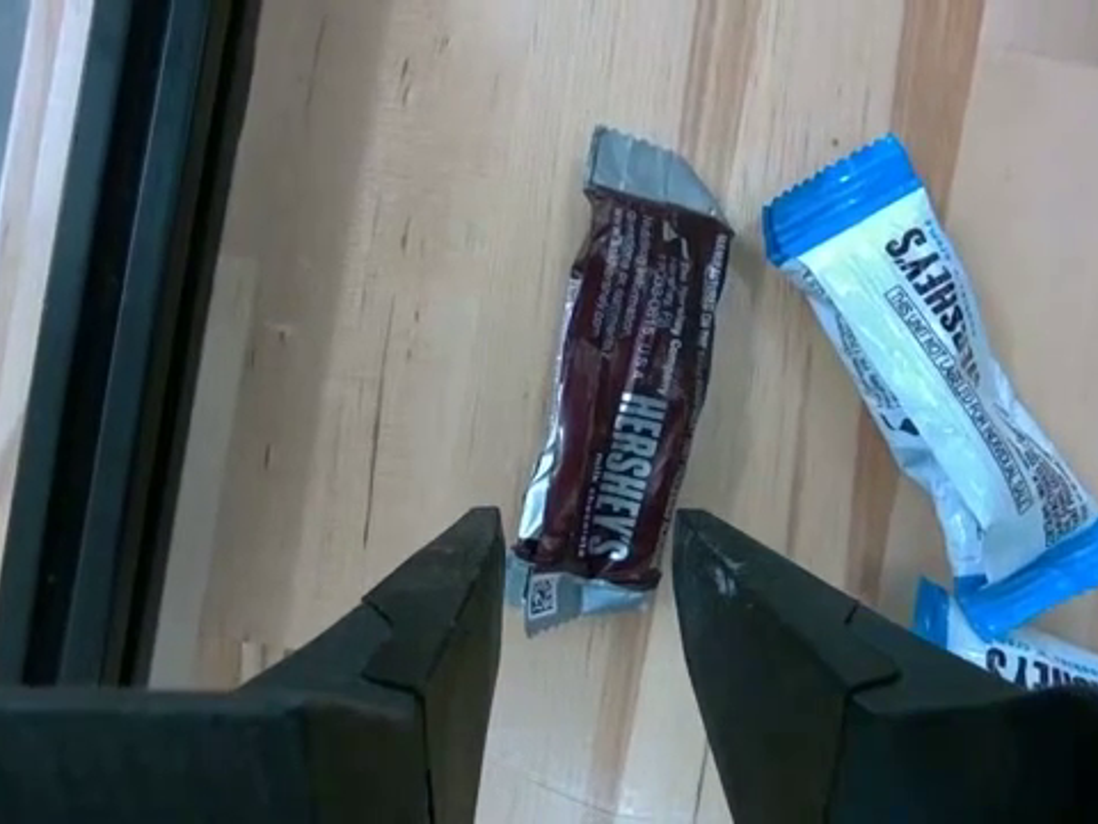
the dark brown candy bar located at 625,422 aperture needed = 2.8 centimetres
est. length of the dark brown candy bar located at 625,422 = 8.7 centimetres
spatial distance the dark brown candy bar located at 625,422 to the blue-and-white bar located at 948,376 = 5.5 centimetres
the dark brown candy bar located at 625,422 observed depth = 13.3 centimetres
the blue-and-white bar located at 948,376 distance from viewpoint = 12.5 centimetres
